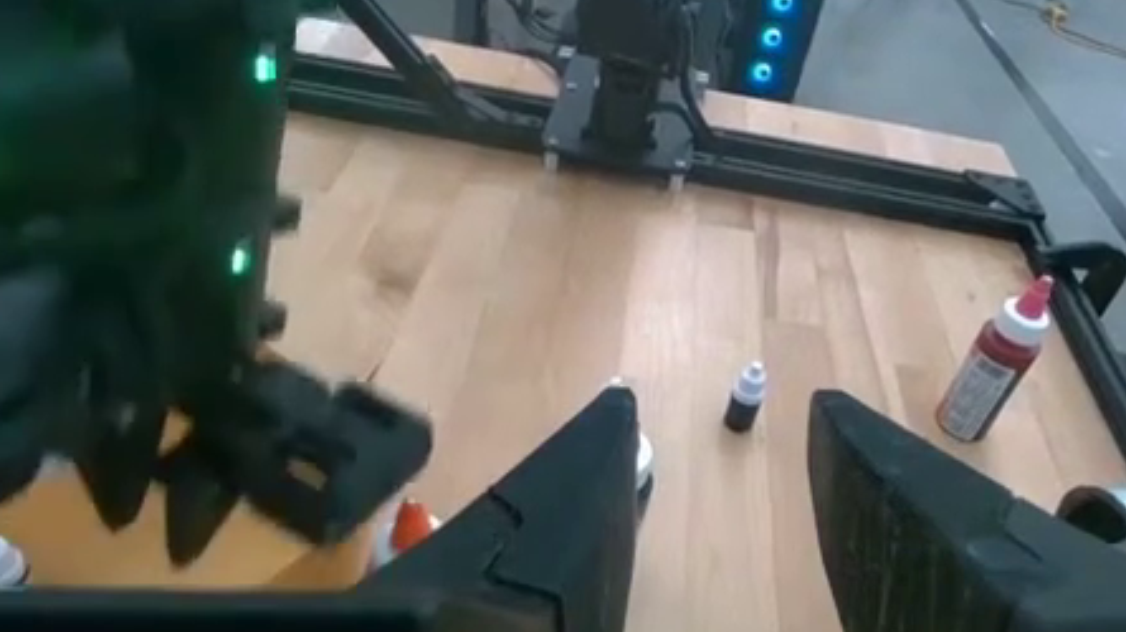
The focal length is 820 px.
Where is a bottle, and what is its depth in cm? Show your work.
Pixel: (1008, 345)
Edge pixels: (950, 431), (1051, 280)
Size in pixels = √((1051 - 950)² + (431 - 280)²) = 182 px
Physical size ≈ 11.4 cm
Distance from the camera = focal length × physical size / size in pixels = 820 × 11.4 / 182 = 51.4 cm
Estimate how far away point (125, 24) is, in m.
0.17
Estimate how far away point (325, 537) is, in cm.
22.4
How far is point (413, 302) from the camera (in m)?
0.54
